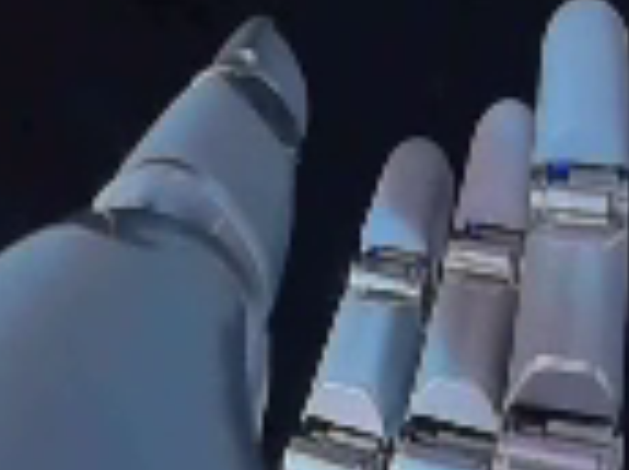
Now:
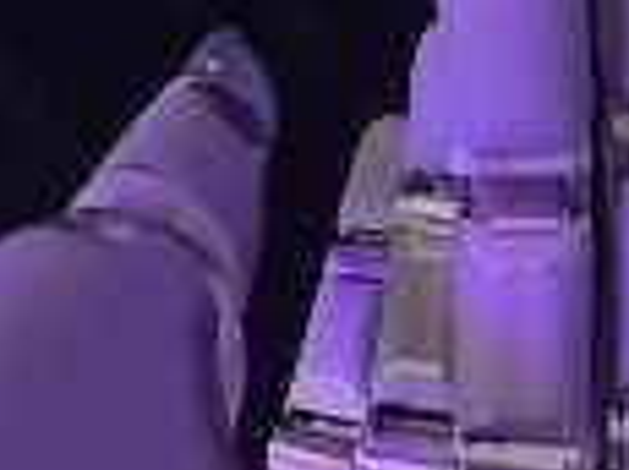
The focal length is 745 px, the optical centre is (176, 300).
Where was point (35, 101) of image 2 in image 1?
[93, 68]
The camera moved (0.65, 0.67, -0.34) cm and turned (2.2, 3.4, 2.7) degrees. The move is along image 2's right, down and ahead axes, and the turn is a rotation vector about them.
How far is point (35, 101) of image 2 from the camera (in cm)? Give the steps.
Same point in image 1: (93, 68)
Lens distortion: too large to triangulate
Depth by eye ≈ 61.7 cm
